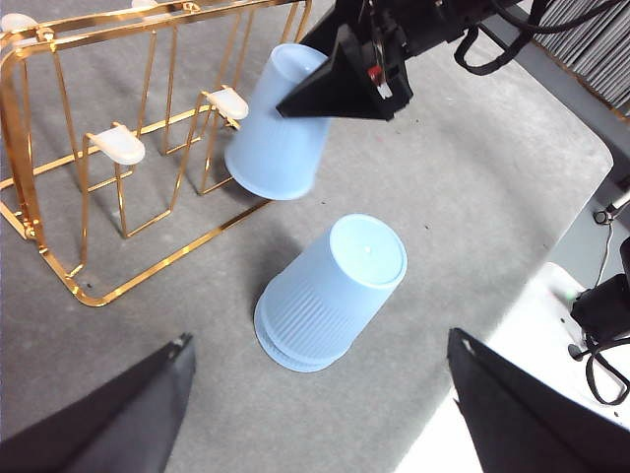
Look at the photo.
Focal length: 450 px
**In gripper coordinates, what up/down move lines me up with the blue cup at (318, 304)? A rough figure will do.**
down: 3 inches

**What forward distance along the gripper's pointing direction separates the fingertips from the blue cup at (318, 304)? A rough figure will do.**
6 inches

